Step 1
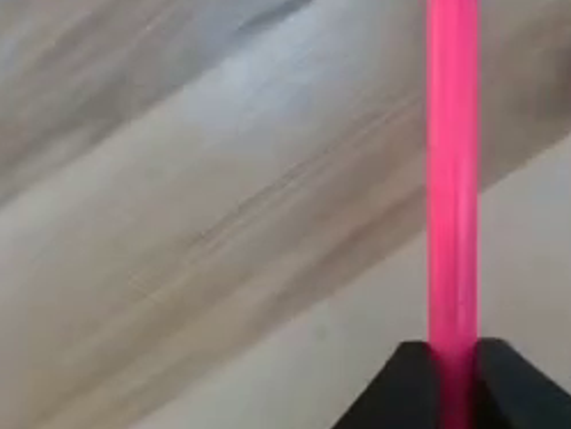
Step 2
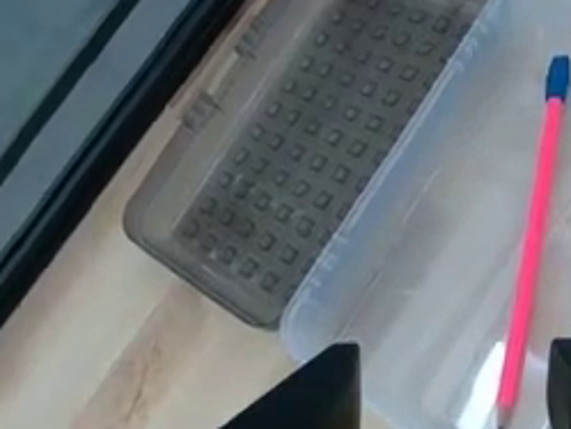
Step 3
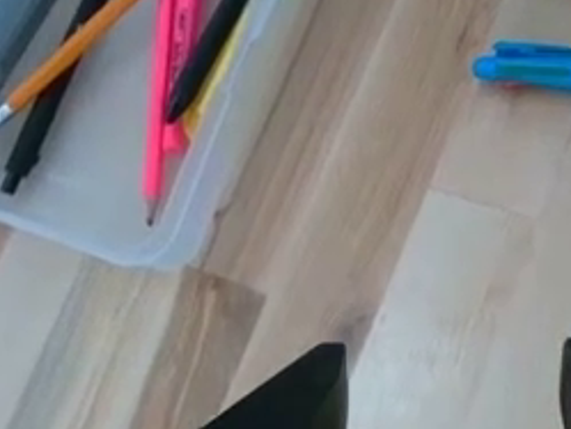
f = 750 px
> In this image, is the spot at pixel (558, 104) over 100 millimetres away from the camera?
Yes.
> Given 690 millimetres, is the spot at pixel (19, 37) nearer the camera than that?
Yes.
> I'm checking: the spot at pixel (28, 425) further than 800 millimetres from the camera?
No.
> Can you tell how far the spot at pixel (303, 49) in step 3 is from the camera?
320 millimetres.
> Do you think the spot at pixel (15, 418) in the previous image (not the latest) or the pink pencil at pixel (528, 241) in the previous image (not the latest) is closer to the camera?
The pink pencil at pixel (528, 241) in the previous image (not the latest).
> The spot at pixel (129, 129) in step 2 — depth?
498 millimetres.
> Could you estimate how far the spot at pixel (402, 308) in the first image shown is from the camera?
129 millimetres.
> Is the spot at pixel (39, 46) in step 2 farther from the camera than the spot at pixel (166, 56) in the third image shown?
Yes.
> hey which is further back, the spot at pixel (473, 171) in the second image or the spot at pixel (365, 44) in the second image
The spot at pixel (365, 44) in the second image.
